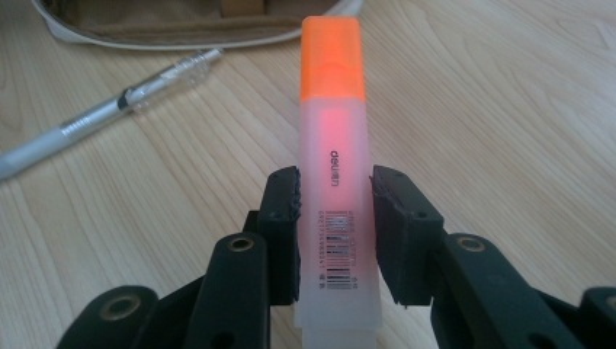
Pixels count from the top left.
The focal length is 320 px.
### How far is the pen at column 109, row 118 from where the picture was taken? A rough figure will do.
18 cm

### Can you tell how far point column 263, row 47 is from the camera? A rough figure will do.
19 cm

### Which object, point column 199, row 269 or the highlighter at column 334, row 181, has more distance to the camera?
point column 199, row 269

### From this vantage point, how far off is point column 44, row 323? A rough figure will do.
14 cm

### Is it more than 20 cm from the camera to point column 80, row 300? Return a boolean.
false

